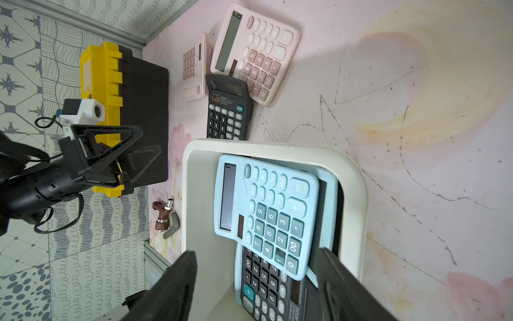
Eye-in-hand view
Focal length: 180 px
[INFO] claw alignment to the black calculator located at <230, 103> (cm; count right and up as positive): -4.8, 1.9
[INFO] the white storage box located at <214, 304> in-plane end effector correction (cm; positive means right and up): -6.6, -24.3
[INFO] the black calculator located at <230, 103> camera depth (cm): 35.0
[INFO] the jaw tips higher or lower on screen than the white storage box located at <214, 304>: higher
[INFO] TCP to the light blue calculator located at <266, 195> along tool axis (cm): 12.3
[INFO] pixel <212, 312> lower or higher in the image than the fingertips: lower
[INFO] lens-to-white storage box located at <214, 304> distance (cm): 29.2
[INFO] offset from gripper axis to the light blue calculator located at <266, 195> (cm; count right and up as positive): 1.4, -5.6
